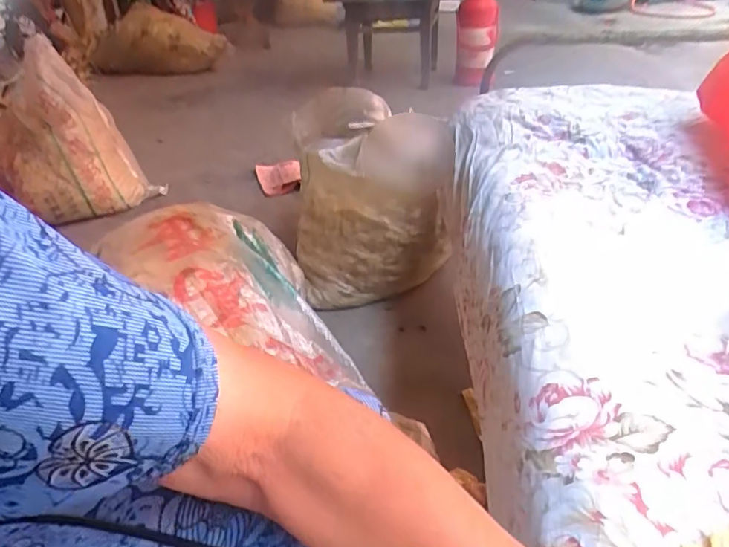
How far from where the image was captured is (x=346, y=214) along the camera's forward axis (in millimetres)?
1002

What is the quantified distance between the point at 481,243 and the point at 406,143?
51.9 centimetres

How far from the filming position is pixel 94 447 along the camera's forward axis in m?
0.191

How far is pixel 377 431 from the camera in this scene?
0.813ft

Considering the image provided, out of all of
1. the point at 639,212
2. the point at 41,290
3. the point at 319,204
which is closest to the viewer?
the point at 41,290

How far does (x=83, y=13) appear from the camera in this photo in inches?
93.13

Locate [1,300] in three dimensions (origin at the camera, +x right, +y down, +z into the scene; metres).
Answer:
(-0.110, 0.008, 0.162)

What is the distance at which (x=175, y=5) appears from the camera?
84.62 inches

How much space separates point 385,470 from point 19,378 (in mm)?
146

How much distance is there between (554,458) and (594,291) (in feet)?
0.624

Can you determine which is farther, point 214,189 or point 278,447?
point 214,189

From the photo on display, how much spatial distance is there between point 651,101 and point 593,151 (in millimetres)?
244

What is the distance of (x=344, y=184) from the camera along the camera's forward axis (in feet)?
3.345

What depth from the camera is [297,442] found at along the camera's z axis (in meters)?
0.236

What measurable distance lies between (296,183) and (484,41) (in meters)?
1.455

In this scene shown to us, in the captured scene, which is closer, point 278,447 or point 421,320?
point 278,447

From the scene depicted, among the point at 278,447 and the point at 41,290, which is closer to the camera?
the point at 41,290

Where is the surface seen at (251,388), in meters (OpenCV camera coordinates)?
(-0.048, 0.049, 0.230)

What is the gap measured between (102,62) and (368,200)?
184.9cm

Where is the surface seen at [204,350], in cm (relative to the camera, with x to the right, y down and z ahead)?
(-6.5, 3.1, 21.9)

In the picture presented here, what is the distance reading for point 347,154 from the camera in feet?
3.416

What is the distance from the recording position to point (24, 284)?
0.168 metres

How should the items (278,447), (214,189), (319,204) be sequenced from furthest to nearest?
(214,189) > (319,204) > (278,447)
